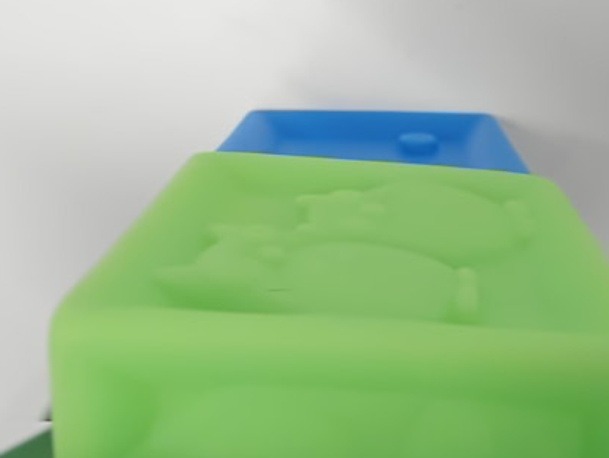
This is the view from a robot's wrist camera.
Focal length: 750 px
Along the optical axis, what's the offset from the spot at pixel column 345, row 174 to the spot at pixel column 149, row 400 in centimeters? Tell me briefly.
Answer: Looks like -3.3 cm.
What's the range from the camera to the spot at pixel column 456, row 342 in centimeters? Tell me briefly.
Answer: Close to 7.1 cm.
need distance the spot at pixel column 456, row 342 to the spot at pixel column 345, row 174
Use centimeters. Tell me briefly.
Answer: approx 4.1 cm
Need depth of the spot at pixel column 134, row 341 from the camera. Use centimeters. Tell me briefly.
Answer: 7.2 cm or so.
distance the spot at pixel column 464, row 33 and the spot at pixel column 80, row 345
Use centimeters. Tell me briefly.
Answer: Estimated: 10.8 cm.
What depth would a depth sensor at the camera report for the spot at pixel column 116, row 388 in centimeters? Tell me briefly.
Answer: 7.4 cm or so.
